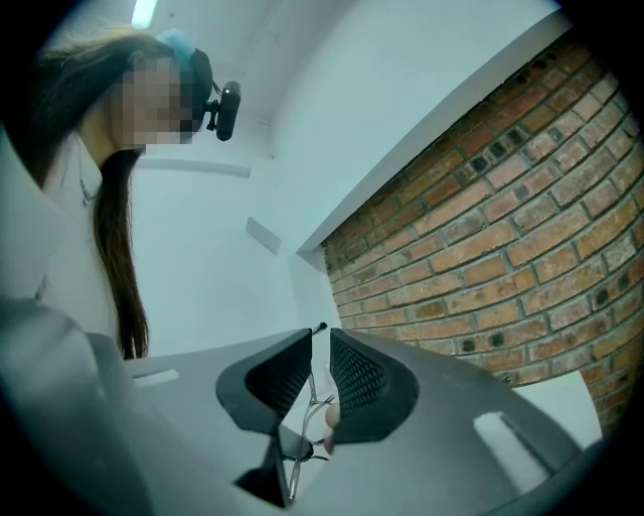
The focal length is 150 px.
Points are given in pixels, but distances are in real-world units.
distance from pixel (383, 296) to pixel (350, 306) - 0.191 metres
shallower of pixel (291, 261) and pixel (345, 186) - pixel (345, 186)
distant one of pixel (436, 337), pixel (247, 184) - pixel (247, 184)
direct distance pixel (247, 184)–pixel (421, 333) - 1.175 metres
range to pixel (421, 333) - 0.385 metres
